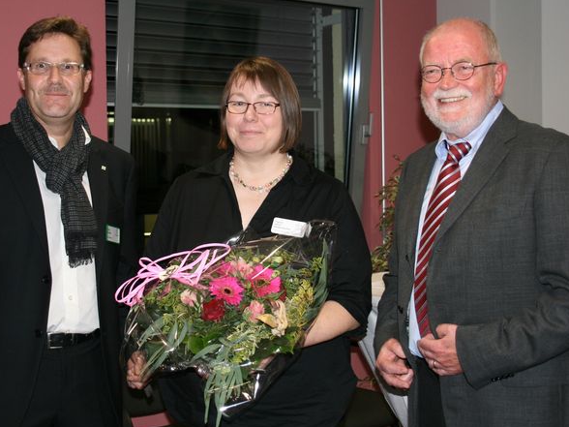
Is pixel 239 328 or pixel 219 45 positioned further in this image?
pixel 219 45

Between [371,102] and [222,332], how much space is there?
3577 millimetres

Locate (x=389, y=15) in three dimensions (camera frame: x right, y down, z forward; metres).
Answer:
(0.80, -1.51, 5.01)

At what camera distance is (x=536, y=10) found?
4.53 meters

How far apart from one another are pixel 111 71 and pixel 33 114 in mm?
1661

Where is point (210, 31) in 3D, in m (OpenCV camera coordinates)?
(-0.51, -1.25, 4.50)

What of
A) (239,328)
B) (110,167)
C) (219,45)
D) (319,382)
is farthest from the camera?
(219,45)

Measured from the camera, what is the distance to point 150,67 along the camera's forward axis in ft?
14.2

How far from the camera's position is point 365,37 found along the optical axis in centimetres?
492

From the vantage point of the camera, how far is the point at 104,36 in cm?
394

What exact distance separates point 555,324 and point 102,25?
122 inches

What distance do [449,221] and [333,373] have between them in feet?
2.12

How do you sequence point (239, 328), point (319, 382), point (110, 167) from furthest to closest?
1. point (110, 167)
2. point (319, 382)
3. point (239, 328)

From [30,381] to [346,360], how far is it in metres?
1.12

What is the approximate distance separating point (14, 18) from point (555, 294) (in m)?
3.17

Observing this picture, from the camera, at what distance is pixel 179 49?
4.41 meters

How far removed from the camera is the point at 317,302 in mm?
1982

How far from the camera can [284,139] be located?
2.38 m

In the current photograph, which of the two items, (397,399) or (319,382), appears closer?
(319,382)

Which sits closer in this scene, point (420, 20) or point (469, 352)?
point (469, 352)

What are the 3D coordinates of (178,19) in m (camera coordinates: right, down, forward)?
(-0.71, -1.29, 4.36)

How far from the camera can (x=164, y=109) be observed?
441 cm

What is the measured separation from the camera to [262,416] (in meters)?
2.15
